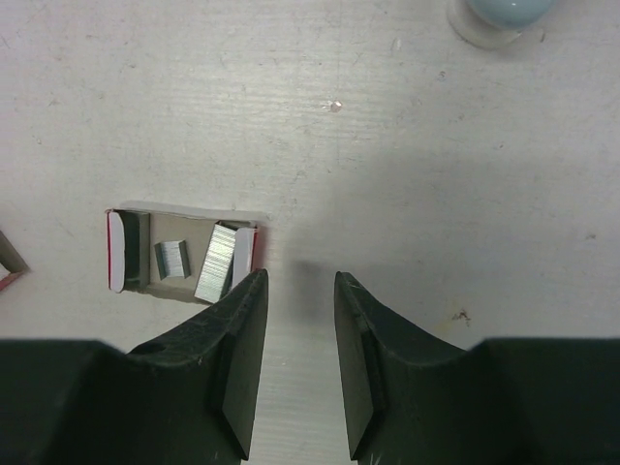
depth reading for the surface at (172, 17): 0.158 metres
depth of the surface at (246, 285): 0.124 metres
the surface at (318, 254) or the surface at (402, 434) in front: the surface at (402, 434)
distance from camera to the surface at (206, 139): 0.167 metres
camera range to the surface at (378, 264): 0.167 metres
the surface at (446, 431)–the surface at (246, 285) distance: 0.088 metres
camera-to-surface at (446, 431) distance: 0.044 metres
